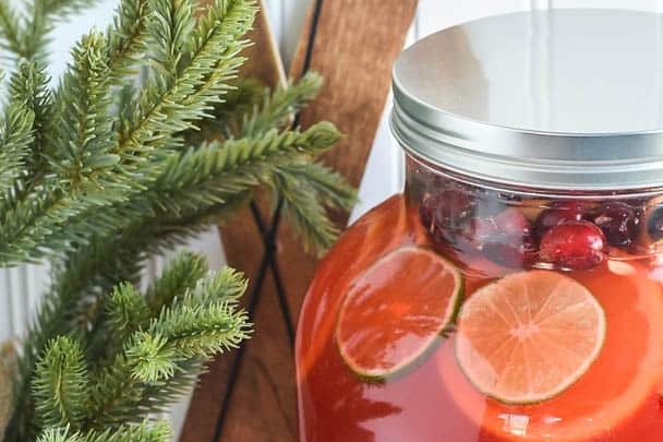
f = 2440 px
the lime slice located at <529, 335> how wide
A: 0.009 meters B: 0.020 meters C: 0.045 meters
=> C
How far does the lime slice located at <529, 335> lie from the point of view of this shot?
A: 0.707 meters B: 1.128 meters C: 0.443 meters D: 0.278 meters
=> A
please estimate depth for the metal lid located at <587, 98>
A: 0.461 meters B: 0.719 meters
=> B
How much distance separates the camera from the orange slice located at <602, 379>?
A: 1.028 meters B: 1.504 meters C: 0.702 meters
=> C
